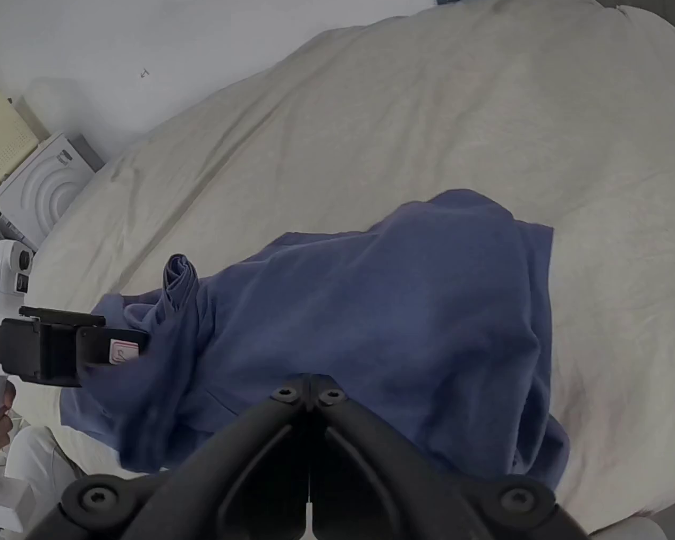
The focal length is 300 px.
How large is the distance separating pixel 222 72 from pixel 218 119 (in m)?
0.594

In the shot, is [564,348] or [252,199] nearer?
[564,348]

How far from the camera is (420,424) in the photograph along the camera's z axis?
11.7 centimetres

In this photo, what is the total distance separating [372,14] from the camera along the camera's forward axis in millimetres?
800

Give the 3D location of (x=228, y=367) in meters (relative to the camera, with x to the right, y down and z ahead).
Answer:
(-0.062, 0.057, 0.162)

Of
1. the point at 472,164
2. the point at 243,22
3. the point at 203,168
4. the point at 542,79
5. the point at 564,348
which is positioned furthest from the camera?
the point at 243,22

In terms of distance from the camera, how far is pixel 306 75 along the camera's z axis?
0.557 metres

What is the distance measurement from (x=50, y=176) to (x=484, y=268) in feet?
5.651

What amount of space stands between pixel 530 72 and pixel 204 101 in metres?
1.075

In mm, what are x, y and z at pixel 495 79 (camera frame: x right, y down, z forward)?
(195, -219, 281)

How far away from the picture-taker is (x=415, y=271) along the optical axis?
5.51 inches

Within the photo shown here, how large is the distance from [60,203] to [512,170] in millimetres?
1695

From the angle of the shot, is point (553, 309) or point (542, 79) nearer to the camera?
point (553, 309)

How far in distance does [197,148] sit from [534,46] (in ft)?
2.054

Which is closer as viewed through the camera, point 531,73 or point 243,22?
point 531,73

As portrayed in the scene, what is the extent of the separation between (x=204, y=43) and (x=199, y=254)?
1.097 metres

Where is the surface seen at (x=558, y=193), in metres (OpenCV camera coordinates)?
(0.161, -0.051, 0.177)

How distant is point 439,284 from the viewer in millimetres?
132

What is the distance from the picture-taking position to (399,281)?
140 millimetres

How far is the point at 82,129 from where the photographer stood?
1138 mm

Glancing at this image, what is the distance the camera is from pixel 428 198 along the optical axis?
8.82 inches

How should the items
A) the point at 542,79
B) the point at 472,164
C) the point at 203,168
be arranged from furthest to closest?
the point at 203,168, the point at 542,79, the point at 472,164

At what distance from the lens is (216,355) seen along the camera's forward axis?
0.169 meters
